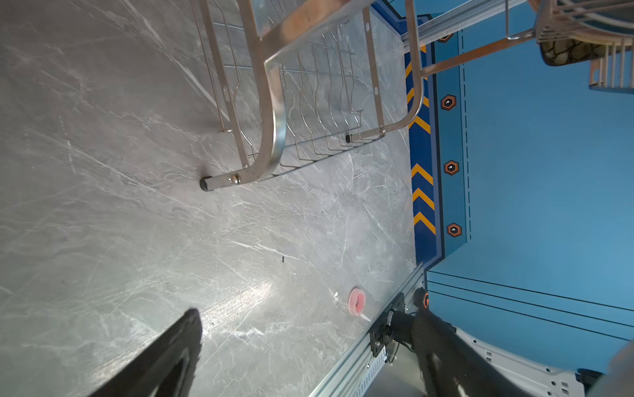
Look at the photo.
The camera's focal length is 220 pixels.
Lining up the fingers on the dish rack at (274, 37) means moving them 0.017 m left and 0.105 m up.
In the gripper's forward direction, the gap from the tips to the dish rack at (274, 37) measures 0.082 m.
